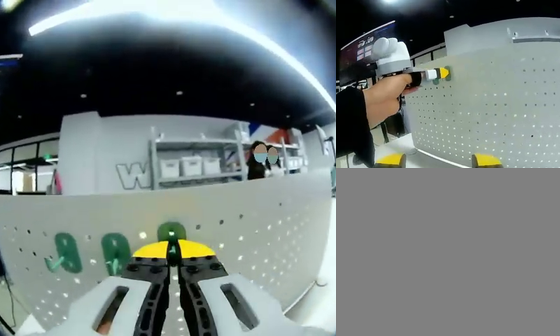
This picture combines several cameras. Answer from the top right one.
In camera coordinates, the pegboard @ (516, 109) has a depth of 22.8 cm.
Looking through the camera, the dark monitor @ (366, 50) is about 62.1 cm away.
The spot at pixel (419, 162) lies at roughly 36.0 cm from the camera.
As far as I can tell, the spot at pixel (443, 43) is 370.8 cm from the camera.
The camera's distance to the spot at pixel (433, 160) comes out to 37.1 cm.
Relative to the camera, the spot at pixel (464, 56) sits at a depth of 30.1 cm.
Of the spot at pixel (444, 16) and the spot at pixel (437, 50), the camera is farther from the spot at pixel (437, 50).
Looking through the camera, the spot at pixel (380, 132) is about 255.9 cm away.
